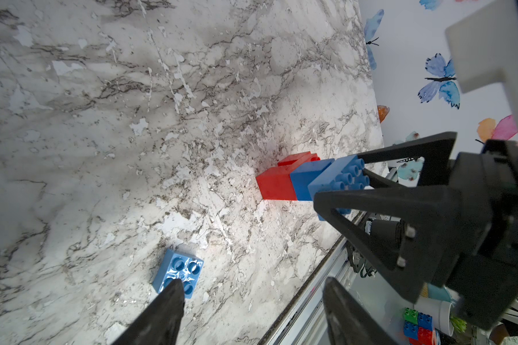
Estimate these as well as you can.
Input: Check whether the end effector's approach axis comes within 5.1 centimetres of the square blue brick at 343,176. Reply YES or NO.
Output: NO.
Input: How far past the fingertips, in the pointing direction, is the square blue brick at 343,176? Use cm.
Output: Approx. 6.6 centimetres.
